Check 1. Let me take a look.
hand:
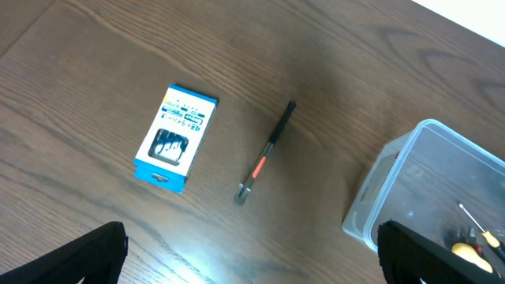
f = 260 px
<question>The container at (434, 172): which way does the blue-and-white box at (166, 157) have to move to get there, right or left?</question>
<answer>right</answer>
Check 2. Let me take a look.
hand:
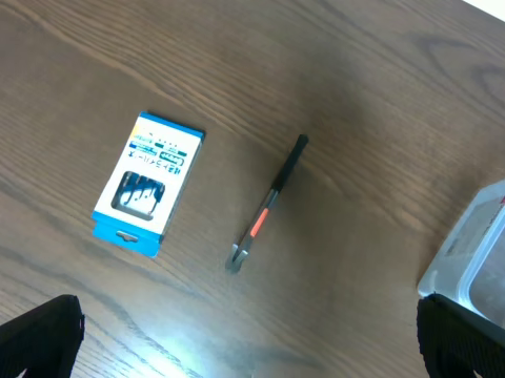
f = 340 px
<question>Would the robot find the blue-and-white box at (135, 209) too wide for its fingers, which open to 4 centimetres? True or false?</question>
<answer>true</answer>
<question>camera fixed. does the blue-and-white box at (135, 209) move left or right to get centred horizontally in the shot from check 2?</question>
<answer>right</answer>
